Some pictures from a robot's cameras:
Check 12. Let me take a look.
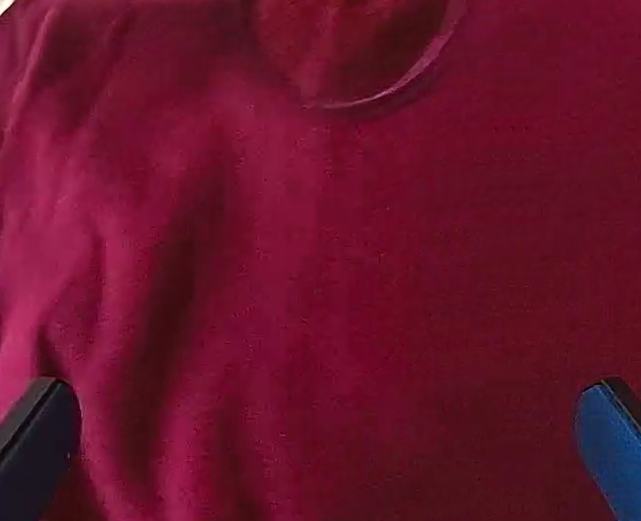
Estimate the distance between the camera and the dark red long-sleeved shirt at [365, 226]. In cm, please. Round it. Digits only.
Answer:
19
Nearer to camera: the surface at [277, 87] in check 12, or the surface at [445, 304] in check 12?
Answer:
surface at [445, 304] in check 12
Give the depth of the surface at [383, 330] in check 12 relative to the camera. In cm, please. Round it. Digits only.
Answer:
17
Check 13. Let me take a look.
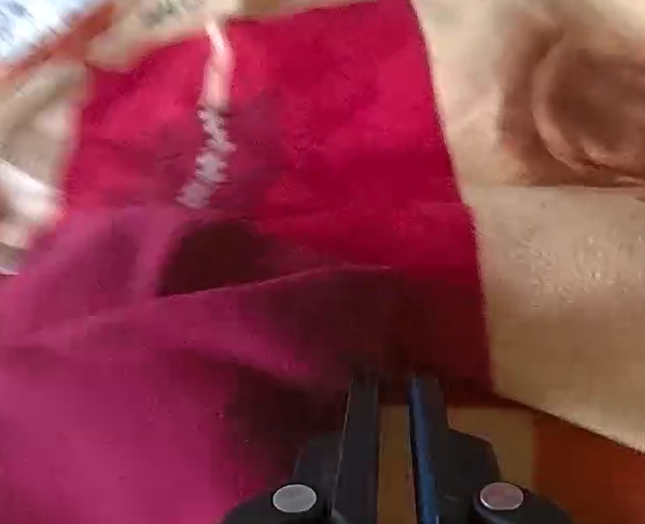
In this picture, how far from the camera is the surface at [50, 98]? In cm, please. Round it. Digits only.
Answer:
37
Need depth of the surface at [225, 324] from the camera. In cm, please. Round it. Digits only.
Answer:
14
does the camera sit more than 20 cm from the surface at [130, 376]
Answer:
No
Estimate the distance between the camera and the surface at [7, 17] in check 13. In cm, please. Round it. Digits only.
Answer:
75
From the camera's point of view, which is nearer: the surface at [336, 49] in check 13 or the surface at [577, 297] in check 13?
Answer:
surface at [577, 297] in check 13
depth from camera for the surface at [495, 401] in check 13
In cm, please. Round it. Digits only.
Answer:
15
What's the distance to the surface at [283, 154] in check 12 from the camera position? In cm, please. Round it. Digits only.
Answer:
20
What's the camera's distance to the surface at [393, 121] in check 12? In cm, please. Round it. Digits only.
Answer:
19
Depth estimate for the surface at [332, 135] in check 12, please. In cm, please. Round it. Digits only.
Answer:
20
